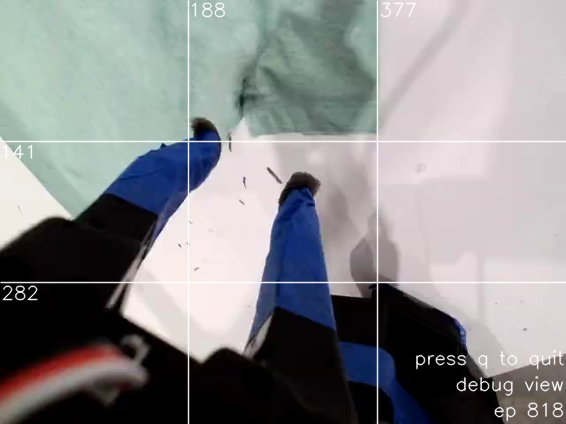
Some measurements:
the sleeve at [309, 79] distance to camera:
28.1 centimetres
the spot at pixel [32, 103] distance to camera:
35.1 centimetres
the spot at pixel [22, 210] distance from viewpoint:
40.2 centimetres
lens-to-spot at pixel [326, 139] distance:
29.4 centimetres
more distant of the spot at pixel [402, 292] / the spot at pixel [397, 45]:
The spot at pixel [402, 292]
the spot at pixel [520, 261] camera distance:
29.2 centimetres
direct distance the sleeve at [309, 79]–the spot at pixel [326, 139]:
4.1 centimetres
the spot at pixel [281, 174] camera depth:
31.4 centimetres
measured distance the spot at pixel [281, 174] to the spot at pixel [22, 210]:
25.5 centimetres
